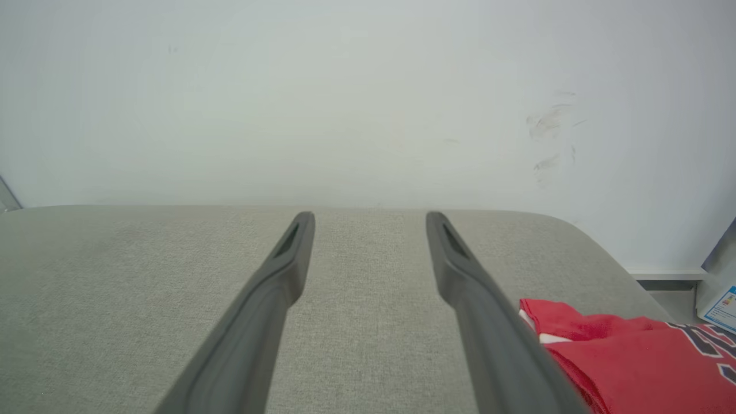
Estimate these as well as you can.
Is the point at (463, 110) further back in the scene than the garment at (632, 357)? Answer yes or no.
Yes

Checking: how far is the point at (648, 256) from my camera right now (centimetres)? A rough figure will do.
68cm

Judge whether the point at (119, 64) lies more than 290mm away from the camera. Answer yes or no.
Yes

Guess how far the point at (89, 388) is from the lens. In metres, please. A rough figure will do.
0.21m

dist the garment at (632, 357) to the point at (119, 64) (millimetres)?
886mm

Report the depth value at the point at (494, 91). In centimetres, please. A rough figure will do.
53cm

